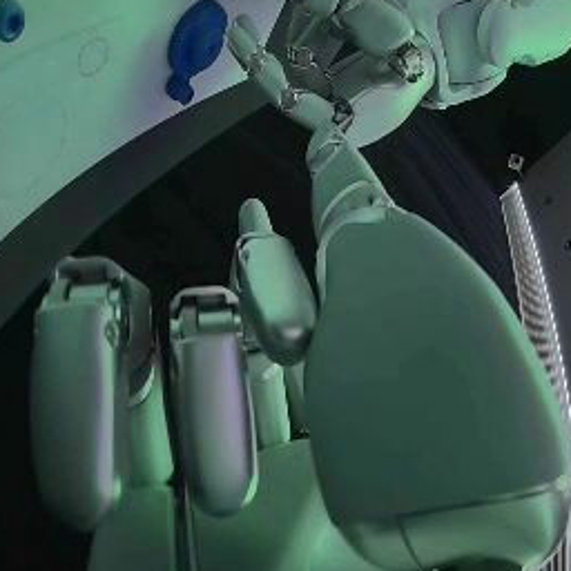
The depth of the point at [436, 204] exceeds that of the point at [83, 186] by 1.2 m.
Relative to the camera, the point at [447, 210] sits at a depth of 1.5 m.
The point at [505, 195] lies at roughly 2.3 m from the camera.
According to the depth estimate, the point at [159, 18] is 0.2 m from the camera.
